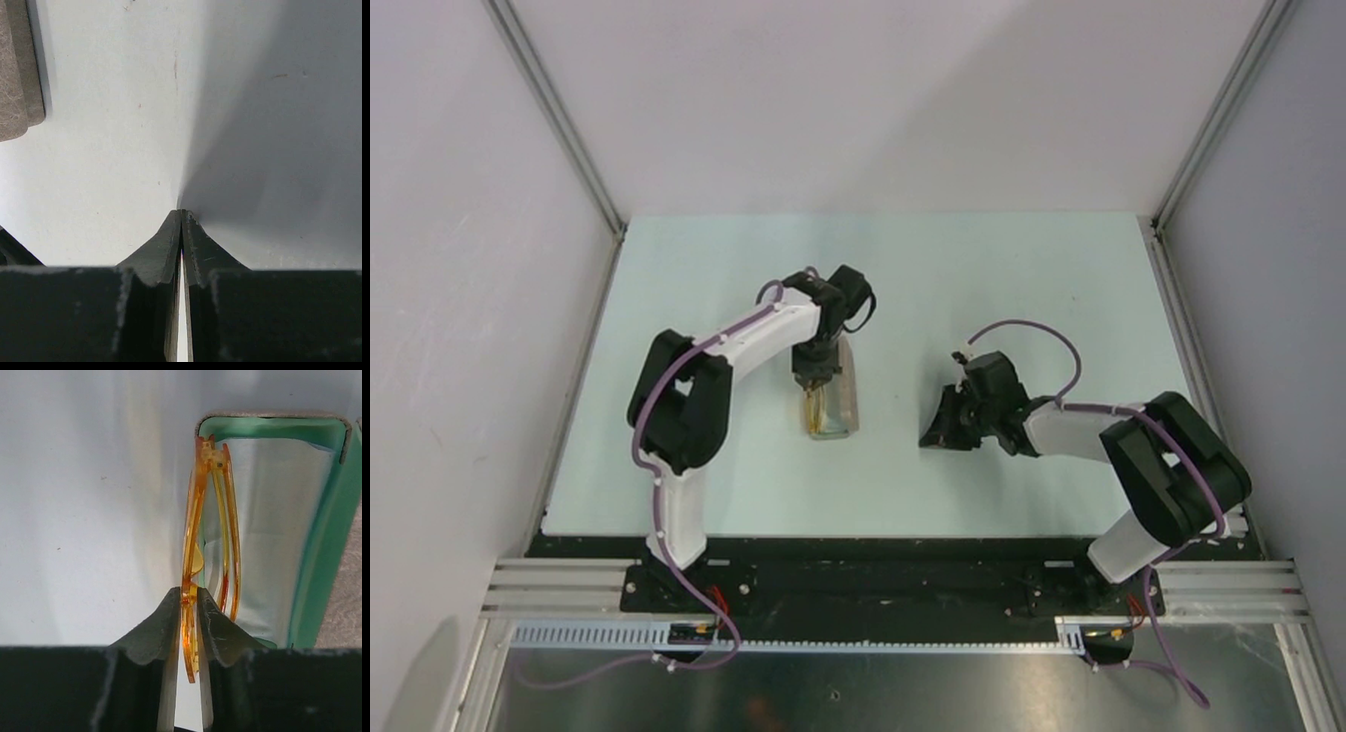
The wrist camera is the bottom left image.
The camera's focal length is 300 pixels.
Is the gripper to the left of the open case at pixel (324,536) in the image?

Yes

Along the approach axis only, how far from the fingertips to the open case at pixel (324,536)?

14 millimeters

